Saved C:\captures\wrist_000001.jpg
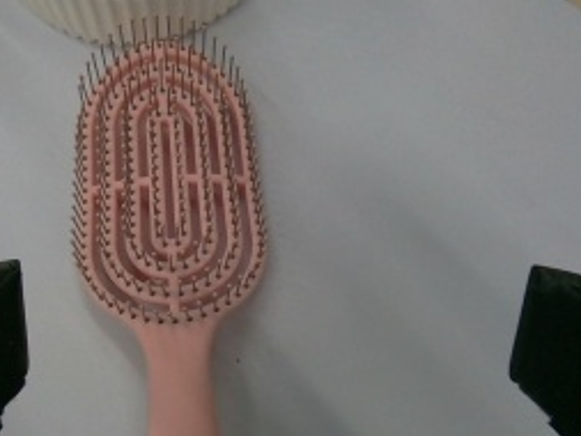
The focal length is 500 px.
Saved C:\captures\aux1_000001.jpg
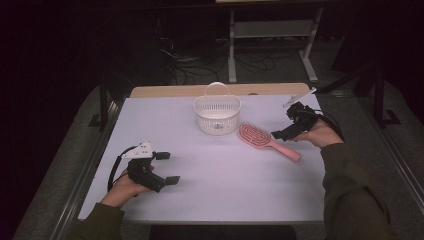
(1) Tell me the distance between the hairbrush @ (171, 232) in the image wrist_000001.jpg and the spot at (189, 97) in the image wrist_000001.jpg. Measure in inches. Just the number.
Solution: 2.3
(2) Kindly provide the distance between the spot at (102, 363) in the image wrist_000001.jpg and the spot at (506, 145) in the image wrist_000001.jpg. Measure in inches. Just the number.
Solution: 7.5
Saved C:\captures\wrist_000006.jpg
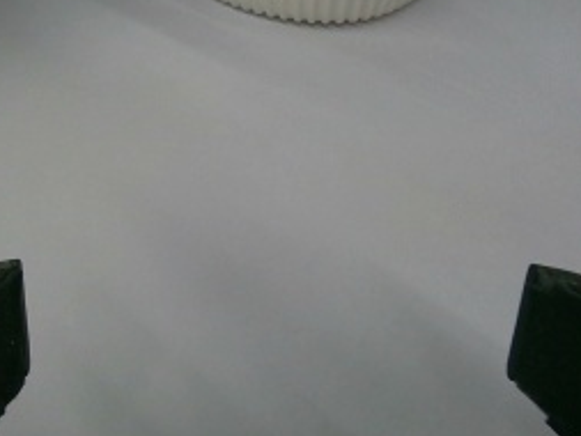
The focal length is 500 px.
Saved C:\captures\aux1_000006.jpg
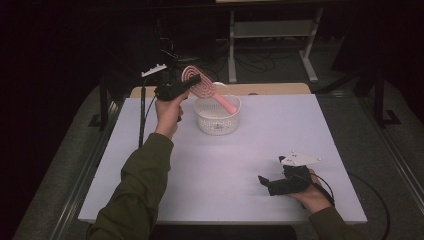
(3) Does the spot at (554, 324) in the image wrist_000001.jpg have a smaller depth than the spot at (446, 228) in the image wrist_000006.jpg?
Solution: yes
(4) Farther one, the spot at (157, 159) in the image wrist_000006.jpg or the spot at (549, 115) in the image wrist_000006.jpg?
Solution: spot at (549, 115) in the image wrist_000006.jpg
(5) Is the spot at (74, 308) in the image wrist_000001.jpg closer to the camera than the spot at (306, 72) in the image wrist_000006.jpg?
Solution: yes
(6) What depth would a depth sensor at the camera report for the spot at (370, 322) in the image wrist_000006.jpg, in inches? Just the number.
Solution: 5.9
